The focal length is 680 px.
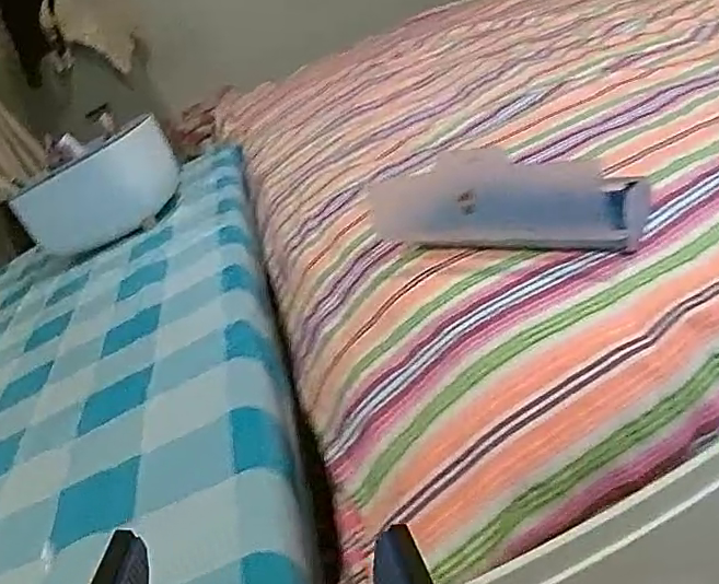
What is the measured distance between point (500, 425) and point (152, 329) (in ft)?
1.068

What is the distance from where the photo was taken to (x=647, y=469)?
0.861 feet

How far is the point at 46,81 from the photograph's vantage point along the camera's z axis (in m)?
1.904

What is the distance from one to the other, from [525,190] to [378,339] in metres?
0.114

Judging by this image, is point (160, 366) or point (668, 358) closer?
point (668, 358)

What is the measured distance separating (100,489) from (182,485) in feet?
0.203

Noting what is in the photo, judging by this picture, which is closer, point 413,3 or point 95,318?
point 95,318

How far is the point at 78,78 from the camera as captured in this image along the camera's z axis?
1940mm

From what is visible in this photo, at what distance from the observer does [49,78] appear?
1.899 m

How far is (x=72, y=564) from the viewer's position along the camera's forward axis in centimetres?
28.9

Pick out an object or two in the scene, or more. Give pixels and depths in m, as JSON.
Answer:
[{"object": "flat blue box", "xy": [524, 206], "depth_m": 0.342}]

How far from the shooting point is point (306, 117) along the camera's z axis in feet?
3.135

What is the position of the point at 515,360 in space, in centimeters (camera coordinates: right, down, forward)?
(7.0, 2.9, 29.4)

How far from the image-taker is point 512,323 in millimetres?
315

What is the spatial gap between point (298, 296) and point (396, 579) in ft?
1.365

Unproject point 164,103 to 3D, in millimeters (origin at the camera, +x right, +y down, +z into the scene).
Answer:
(-747, -765, 2537)

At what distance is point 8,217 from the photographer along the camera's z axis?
6.652 feet

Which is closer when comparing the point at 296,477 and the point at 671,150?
the point at 296,477
